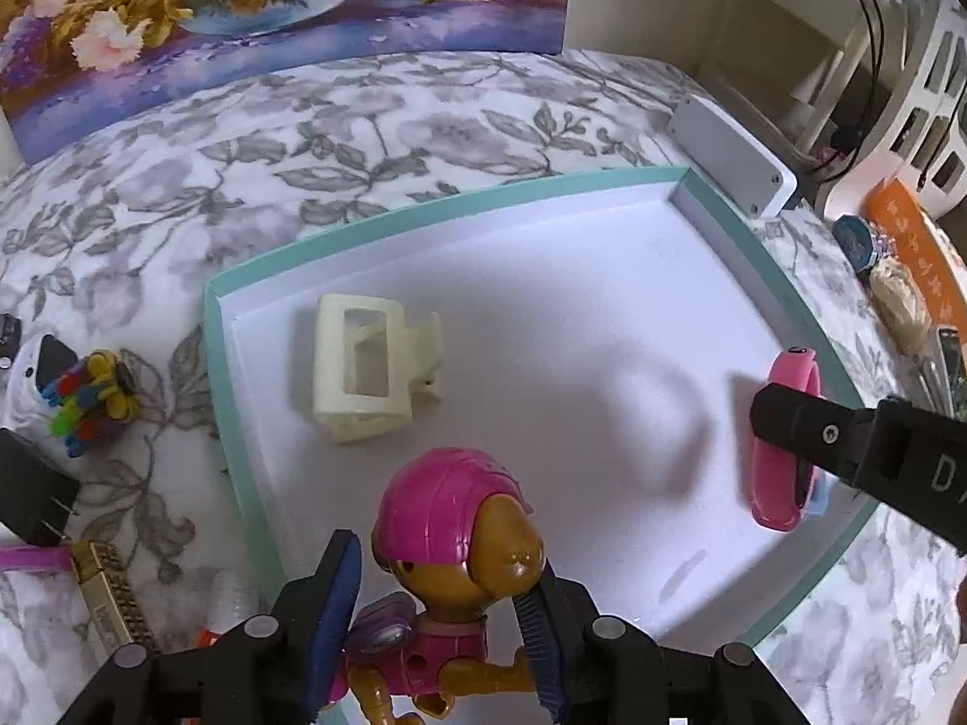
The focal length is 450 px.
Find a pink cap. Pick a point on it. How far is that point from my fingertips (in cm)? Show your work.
Where the fingertips would meet: at (427, 540), depth ≈ 13.1 cm
Pink cap: at (431, 500), depth ≈ 9.6 cm
Forward = object depth − fingertip depth = 9.6 − 13.1 = -3.5 cm
Right of the fingertips ≈ 0.1 cm
Down from the fingertips ≈ -1.8 cm
Distance = √(forward² + right² + down²) = √((-3.5)² + 0.1² + (-1.8)²) = 3.9 cm
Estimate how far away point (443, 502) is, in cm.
9.5
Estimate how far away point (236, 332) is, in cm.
19.5
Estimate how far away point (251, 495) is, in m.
0.15
